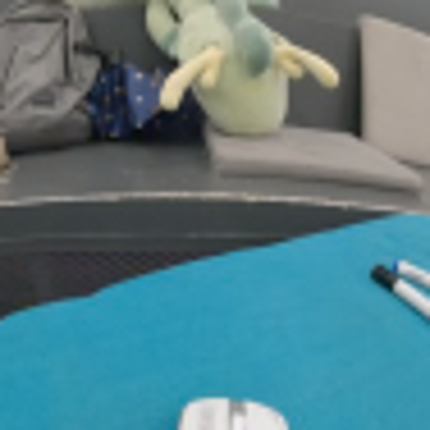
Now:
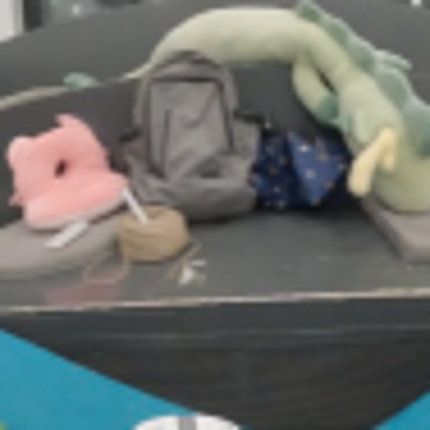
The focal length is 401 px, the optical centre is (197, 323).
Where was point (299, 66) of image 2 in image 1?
[152, 3]
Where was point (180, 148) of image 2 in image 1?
[18, 81]
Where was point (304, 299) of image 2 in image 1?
[76, 200]
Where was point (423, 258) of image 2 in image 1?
[235, 171]
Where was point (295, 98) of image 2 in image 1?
[146, 34]
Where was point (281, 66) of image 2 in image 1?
[136, 5]
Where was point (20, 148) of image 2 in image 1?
out of view
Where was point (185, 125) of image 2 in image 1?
[27, 60]
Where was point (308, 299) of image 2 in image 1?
[81, 200]
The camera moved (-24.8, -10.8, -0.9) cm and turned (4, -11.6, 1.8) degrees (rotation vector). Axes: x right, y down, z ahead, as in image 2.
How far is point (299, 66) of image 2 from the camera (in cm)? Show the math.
In image 1: (152, 3)
Lens distortion: too large to triangulate
Depth ~ 88.7 cm
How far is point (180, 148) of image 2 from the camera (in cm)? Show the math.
In image 1: (18, 81)
Lens distortion: too large to triangulate
Depth ~ 90.7 cm
